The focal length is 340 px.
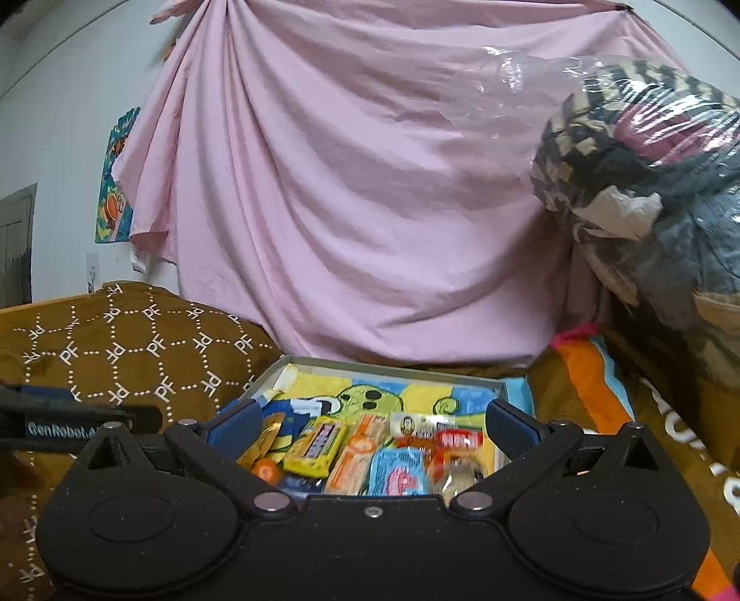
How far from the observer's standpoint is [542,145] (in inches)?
14.52

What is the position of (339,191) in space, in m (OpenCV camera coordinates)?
(-0.061, -0.223, 0.578)

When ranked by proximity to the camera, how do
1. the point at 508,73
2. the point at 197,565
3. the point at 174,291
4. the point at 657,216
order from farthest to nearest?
the point at 174,291
the point at 508,73
the point at 657,216
the point at 197,565

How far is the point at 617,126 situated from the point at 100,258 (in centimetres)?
111.2

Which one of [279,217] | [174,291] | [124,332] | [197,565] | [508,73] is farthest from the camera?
[174,291]

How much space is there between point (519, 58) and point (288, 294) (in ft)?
1.786

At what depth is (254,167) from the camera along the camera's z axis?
58.9cm

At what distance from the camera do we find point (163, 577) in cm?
3.1

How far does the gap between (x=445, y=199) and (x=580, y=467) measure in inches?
21.90

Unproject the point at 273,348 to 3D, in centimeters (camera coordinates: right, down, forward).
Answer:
(-17.2, 5.0, 56.9)

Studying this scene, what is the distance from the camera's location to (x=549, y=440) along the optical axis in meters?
0.077

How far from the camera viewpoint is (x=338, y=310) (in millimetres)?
576

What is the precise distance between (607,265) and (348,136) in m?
0.472

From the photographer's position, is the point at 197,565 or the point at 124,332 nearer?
the point at 197,565

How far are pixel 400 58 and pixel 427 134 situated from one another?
0.163 m

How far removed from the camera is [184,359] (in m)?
0.453

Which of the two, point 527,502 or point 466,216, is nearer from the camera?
point 527,502

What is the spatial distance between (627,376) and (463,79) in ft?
1.754

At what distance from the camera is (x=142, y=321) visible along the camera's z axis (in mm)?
456

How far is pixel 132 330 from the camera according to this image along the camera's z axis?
0.439 meters

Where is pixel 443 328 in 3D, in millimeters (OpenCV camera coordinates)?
(114, 16, 566)

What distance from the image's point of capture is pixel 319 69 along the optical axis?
553mm

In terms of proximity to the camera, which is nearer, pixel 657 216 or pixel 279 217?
pixel 657 216
